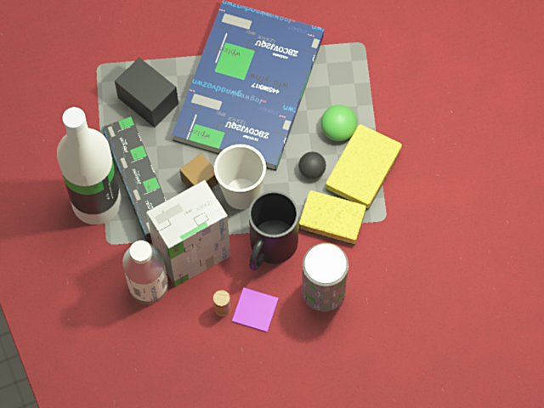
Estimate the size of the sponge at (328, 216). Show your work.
Physical span: about 9.0 cm
Edge pixels: (303, 210), (361, 226)
Span in pixels = sqrt((361 - 303)^2 + (226 - 210)^2) = 60 px
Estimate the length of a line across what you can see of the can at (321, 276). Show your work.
Physical span: about 6.4 cm
Edge pixels: (303, 276), (347, 278)
Span in pixels = sqrt((347 - 303)^2 + (278 - 276)^2) = 44 px
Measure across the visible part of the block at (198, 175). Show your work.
Physical span: about 5.0 cm
Edge pixels: (187, 185), (212, 165)
Span in pixels = sqrt((212 - 187)^2 + (185 - 165)^2) = 32 px
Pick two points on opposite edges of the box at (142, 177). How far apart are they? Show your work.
Physical span: about 4.9 cm
Edge pixels: (124, 185), (154, 173)
Span in pixels = sqrt((154 - 124)^2 + (185 - 173)^2) = 32 px
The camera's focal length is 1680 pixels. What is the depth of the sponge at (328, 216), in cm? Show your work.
Distance from the camera = focal length * physical span / span in pixels = 1680 * 9.0 / 60 = 252.0 cm
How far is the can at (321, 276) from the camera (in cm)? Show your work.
Distance from the camera = focal length * physical span / span in pixels = 1680 * 6.4 / 44 = 244.4 cm
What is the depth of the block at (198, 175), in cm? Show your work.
Distance from the camera = focal length * physical span / span in pixels = 1680 * 5.0 / 32 = 262.5 cm
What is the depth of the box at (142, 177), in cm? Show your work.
Distance from the camera = focal length * physical span / span in pixels = 1680 * 4.9 / 32 = 257.2 cm
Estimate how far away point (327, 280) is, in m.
2.402
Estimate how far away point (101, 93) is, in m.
2.654
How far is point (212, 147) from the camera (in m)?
2.599
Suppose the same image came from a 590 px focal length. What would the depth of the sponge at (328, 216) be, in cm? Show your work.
Distance from the camera = focal length * physical span / span in pixels = 590 * 9.0 / 60 = 88.5 cm
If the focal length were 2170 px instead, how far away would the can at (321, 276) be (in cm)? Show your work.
Distance from the camera = focal length * physical span / span in pixels = 2170 * 6.4 / 44 = 315.6 cm
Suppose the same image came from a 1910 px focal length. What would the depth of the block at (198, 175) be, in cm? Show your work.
Distance from the camera = focal length * physical span / span in pixels = 1910 * 5.0 / 32 = 298.4 cm
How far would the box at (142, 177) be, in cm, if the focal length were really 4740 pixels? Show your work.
Distance from the camera = focal length * physical span / span in pixels = 4740 * 4.9 / 32 = 725.8 cm
